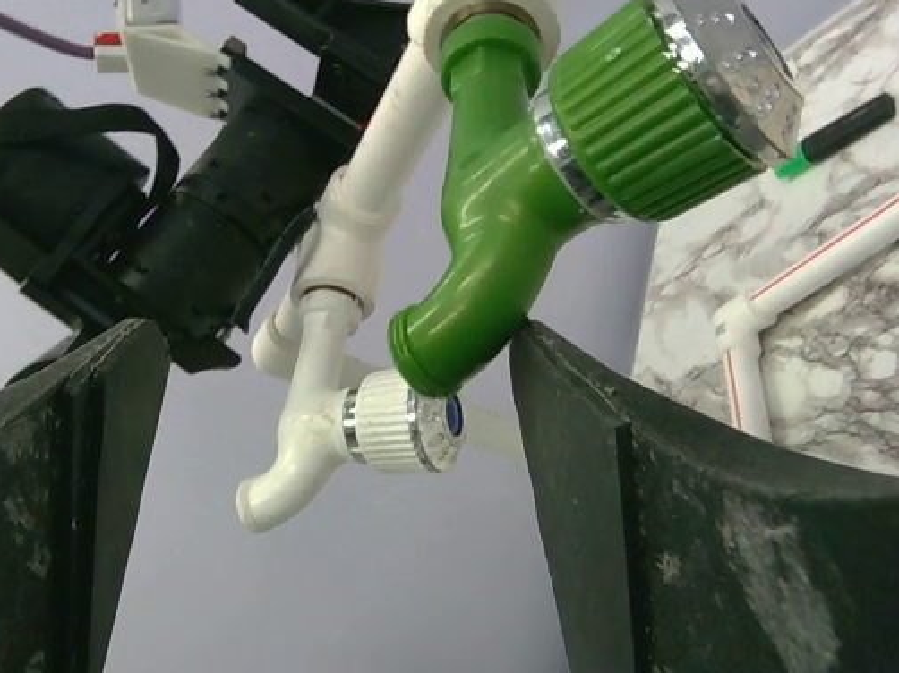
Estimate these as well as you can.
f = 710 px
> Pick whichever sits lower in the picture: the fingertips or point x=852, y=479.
point x=852, y=479
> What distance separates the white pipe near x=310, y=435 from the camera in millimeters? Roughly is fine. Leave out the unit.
257
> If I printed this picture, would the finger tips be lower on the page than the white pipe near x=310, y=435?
no
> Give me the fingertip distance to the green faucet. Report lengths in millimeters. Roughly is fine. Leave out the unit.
80
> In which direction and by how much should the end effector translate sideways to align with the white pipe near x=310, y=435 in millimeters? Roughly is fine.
left 13
